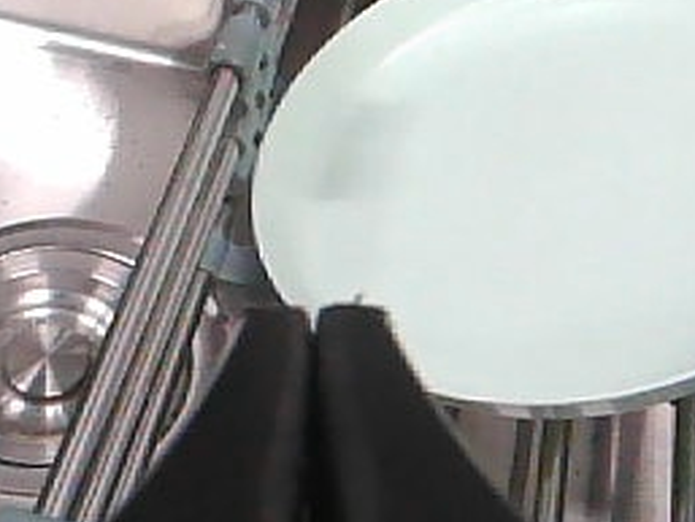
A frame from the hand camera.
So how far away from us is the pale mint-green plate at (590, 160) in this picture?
396 millimetres
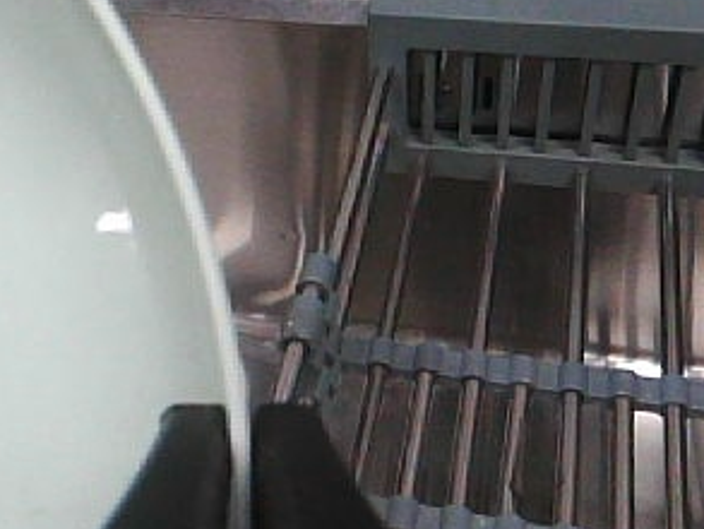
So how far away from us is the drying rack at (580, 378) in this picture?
442 millimetres
